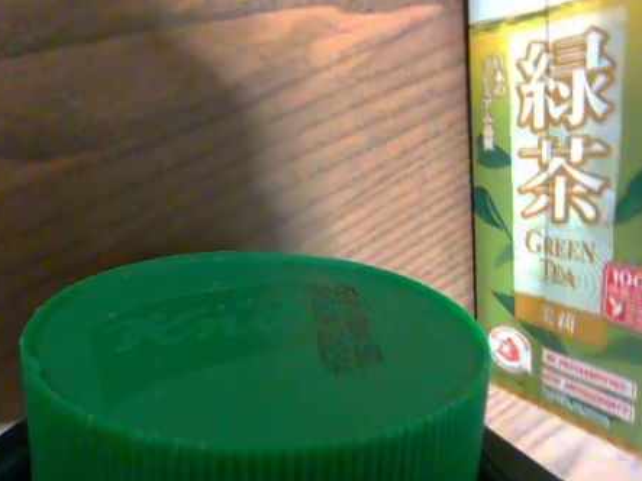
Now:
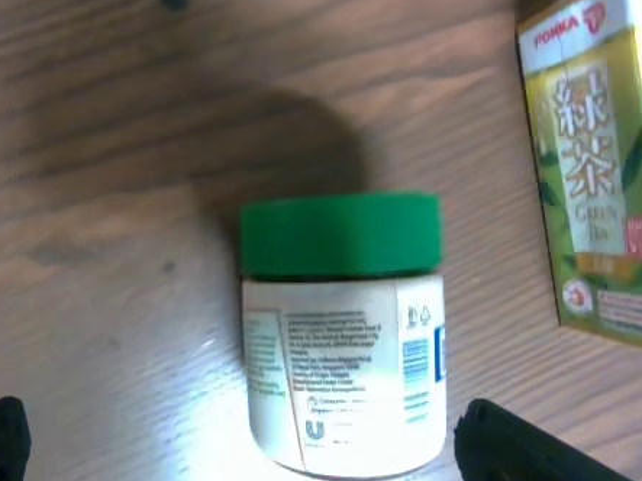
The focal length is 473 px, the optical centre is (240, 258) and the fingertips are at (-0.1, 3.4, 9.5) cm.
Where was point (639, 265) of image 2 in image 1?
[622, 334]
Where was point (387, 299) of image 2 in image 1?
out of view
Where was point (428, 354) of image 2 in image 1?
out of view
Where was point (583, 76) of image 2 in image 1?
[577, 37]
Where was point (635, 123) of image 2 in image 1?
out of view
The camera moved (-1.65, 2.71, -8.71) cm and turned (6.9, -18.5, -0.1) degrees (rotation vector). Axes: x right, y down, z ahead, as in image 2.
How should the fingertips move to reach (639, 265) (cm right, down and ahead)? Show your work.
In image 1: (622, 334)
Lens distortion: small
Corrected for the turn = (622, 334) rotated by (-6.9, 18.5, 0.1) degrees = (1006, 445)
Disparity in x = 1006 - 639 = 367 px
Pixels from centre = 1006 - 240 = 766 px
Depth = (focal length * move right - pixels from centre * move ahead) / disparity = (473 * (-1.65) - 766 * (-8.71)) / 367 = (-780.45 - (-6671.86)) / 367 = 5891.41 / 367 = 16.1 cm
Right of the camera: about 13.8 cm
Down from the camera: about 0.3 cm
From the fingertips = (right, down, depth) - fingertips = (13.8, 0.3, 16.1) - (-0.1, 3.4, 9.5) = (13.9, -3.1, 6.6) cm
Between the fingers? no
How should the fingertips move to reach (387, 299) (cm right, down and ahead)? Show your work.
In image 1: out of view, so can't triangulate
Depth by eye: about 13.2 cm
Right of the camera = (x - centre x) * depth / focal length = (387 - 240) * 13.2 / 473 = 4.1 cm
Down from the camera = (y - centre y) * depth / focal length = (299 - 258) * 13.2 / 473 = 1.1 cm
From the fingertips = (right, down, depth) - fingertips = (4.1, 1.1, 13.2) - (-0.1, 3.4, 9.5) = (4.2, -2.3, 3.7) cm
Between the fingers? no
